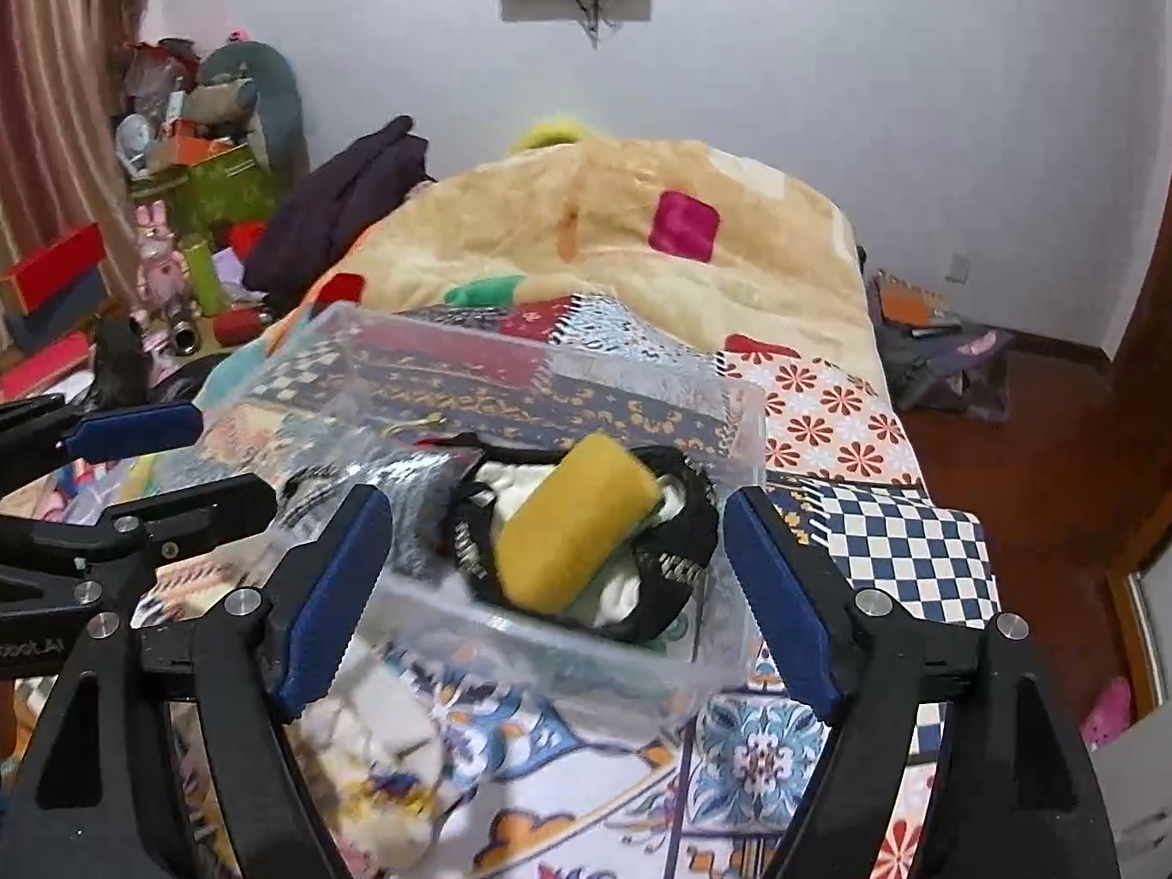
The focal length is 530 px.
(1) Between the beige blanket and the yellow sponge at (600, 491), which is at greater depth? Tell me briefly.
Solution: The beige blanket is the more distant one.
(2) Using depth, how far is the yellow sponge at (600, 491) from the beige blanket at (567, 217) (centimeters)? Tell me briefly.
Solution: Approximately 54.6 centimetres.
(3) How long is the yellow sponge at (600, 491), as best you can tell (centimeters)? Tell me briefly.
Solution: It's about 6.7 centimetres long.
